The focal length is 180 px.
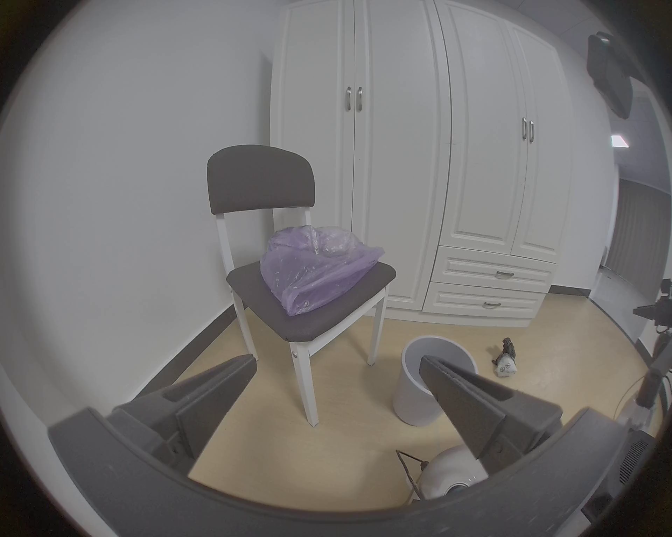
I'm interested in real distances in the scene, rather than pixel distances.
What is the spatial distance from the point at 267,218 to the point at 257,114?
0.677 meters

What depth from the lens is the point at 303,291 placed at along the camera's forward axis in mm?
293

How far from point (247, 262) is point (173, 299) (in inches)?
19.44

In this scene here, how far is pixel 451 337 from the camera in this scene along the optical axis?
81.2cm

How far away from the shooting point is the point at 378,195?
0.725 meters

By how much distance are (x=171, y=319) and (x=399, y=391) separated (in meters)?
0.860

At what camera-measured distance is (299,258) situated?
1.179 ft

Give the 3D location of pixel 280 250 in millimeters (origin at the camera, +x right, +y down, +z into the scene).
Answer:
(-112, -38, 360)

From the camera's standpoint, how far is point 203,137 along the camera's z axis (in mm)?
566

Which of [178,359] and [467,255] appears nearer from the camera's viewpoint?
[178,359]

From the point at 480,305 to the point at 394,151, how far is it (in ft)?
2.885

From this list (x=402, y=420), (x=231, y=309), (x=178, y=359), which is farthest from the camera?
(x=231, y=309)

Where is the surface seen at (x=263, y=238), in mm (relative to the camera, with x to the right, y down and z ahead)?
(-468, -198, 1116)

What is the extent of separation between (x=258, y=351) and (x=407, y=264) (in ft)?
2.613

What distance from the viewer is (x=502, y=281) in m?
0.718

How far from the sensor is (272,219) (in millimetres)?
1153

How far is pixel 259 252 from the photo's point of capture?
1.103 meters

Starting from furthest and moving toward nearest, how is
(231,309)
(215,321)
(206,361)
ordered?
(231,309)
(215,321)
(206,361)

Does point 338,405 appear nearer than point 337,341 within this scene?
Yes

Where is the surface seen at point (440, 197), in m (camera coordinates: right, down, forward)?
(0.439, -0.300, 0.665)

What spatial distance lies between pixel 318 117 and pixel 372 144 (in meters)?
0.264

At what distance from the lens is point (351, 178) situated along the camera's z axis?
2.367 feet

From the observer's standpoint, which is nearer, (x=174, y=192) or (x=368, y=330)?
(x=174, y=192)
